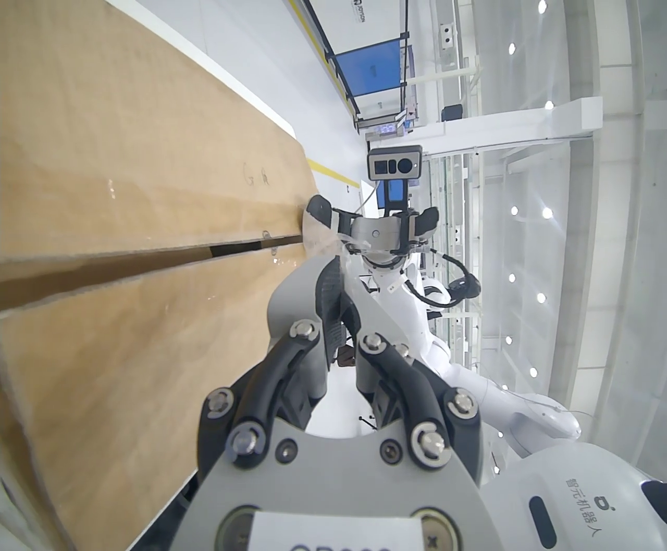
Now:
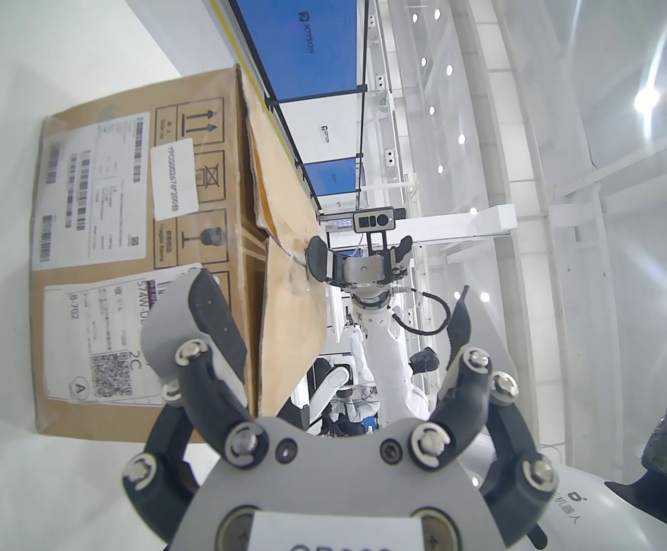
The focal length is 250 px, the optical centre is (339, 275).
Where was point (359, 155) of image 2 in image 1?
[405, 36]
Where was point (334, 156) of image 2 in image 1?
[372, 39]
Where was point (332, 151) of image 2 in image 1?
[369, 33]
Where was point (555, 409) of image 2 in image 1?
[603, 336]
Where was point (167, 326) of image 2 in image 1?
moved
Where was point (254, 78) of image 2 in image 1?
out of view
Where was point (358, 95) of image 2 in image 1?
out of view
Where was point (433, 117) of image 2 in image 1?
out of view
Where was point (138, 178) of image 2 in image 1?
out of view
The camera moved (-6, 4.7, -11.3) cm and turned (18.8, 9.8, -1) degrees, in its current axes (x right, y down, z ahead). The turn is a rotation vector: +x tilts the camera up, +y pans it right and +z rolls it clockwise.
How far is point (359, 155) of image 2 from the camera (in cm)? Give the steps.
In image 1: (405, 36)
Lens distortion: too large to triangulate
Estimated depth ≈ 395.8 cm
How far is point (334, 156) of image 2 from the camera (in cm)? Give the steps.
In image 1: (372, 39)
Lens distortion: too large to triangulate
Estimated depth ≈ 397.1 cm
